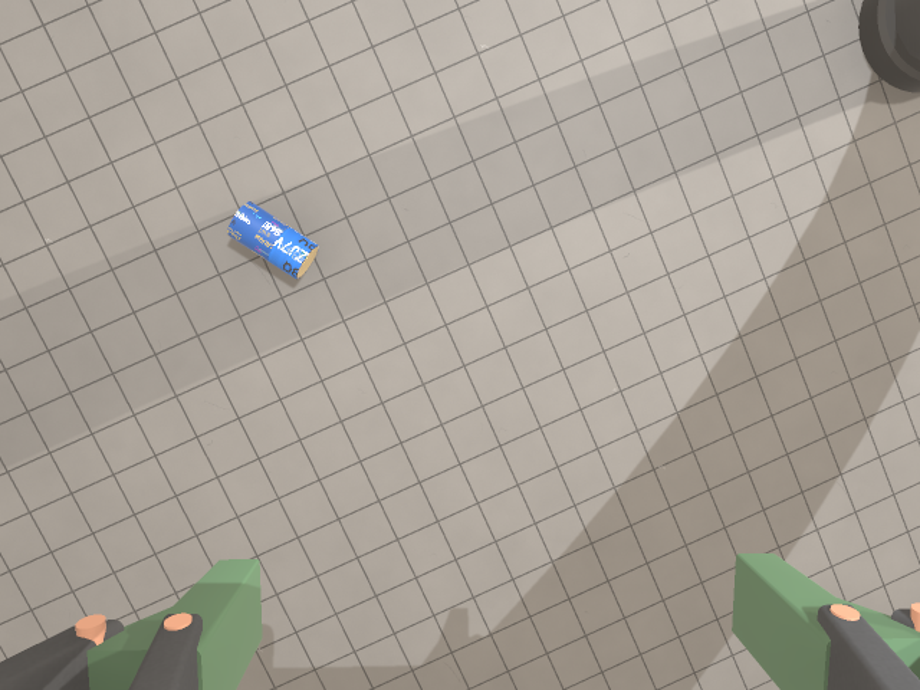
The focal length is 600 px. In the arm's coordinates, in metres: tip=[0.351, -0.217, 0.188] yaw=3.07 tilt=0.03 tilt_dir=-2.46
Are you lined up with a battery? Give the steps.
Battery: at (272, 239)
Going straight down, the gripper lands at: (452, 394)
Offset right in the image ≈ -0.113 m
Offset up in the image ≈ 0.101 m
Image right, in the arm's axes = (cos(yaw), sin(yaw)) = (cos(3.07), sin(3.07)) = (-0.997, 0.072)
Image up, in the arm's axes = (-sin(yaw), cos(yaw)) = (-0.072, -0.997)
Move = offset right × image right + offset up × image up = -0.113 × (-0.997, 0.072) + 0.101 × (-0.072, -0.997) = (0.105, -0.109) m
Goal = tip + move = (0.351, -0.217) + (0.105, -0.109) = (0.456, -0.326) m
Length of the move = √(0.105² + (-0.109)²) = 0.151 m
Lined up (within 0.02 m)? 0.151 ≥ 0.02, so no
